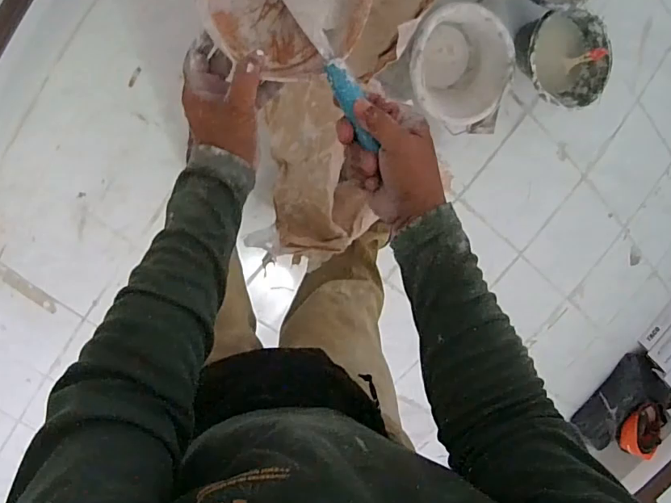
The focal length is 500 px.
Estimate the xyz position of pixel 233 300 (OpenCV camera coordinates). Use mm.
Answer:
(-140, 69, 684)

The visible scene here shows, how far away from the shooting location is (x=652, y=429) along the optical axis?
1.62 meters

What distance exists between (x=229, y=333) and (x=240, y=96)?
348 millimetres

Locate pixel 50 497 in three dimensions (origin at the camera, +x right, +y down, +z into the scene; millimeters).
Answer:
(-161, 153, 235)

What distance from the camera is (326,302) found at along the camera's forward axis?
856 mm

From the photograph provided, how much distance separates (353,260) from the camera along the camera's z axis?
110.7 cm

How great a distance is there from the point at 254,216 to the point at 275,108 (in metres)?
0.36

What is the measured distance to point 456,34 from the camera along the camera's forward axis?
109.8 cm

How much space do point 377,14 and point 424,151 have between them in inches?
15.13

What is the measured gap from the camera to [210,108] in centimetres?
40.2

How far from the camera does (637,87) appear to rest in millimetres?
1205

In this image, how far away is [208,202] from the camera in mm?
396

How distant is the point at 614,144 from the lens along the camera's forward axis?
50.52 inches

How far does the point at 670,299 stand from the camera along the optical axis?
1.62 m

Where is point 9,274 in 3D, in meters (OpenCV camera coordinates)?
(-0.893, 0.092, 1.176)
